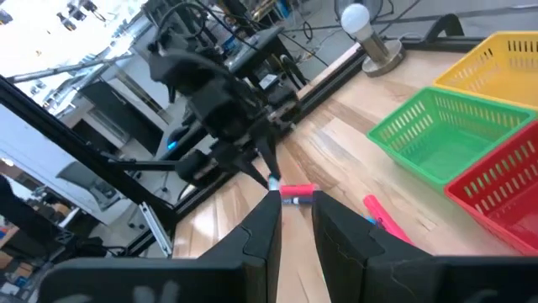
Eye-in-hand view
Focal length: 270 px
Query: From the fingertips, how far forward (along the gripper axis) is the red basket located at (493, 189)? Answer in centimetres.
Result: 14.2 cm.
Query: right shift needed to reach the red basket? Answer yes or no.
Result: Yes.
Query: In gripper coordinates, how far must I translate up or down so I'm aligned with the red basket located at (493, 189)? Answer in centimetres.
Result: 7.2 cm down.
